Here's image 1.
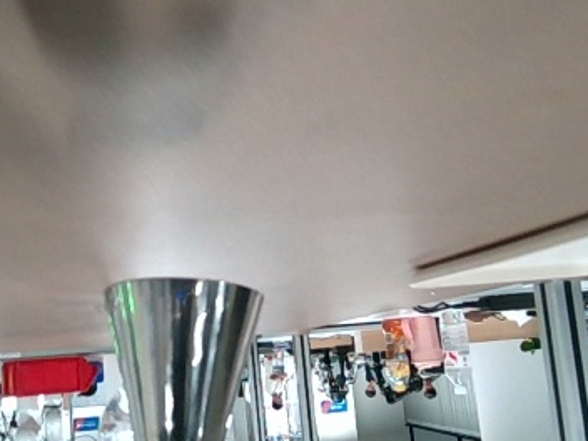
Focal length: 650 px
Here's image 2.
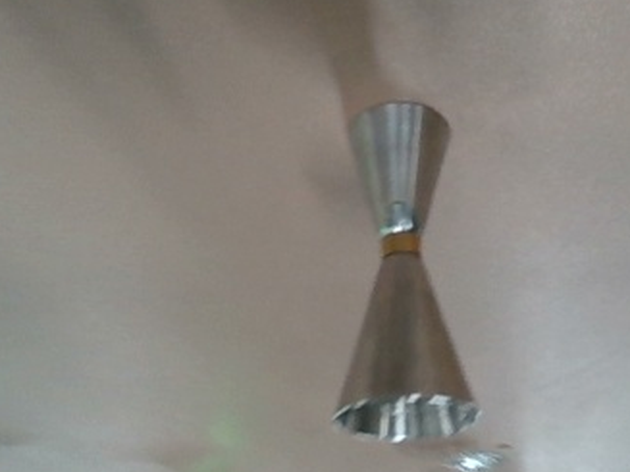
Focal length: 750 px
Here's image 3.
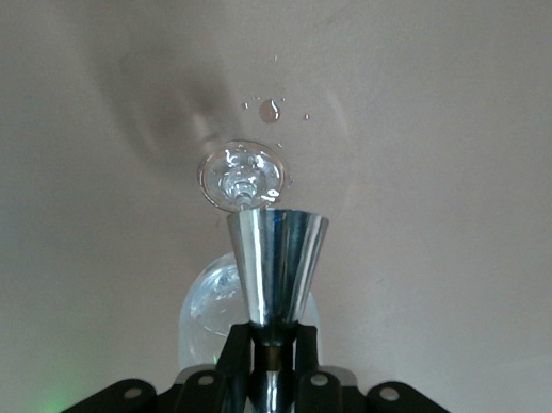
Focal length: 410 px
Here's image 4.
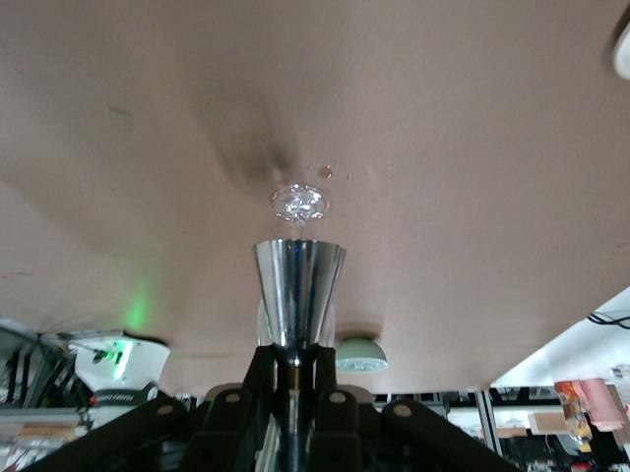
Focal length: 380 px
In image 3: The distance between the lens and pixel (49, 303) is 16.2 inches.
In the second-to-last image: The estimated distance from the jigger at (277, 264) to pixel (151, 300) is 12.3 inches.
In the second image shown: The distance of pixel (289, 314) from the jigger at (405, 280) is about 8.2 inches.
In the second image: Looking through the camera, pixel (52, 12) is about 9.8 inches away.
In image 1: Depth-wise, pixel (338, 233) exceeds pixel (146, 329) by 9.6 inches.
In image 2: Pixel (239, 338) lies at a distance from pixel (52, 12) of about 10.8 inches.
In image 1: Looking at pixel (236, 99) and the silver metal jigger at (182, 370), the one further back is pixel (236, 99).
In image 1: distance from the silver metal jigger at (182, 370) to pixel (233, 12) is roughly 3.1 inches
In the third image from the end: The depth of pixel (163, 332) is 18.8 inches.
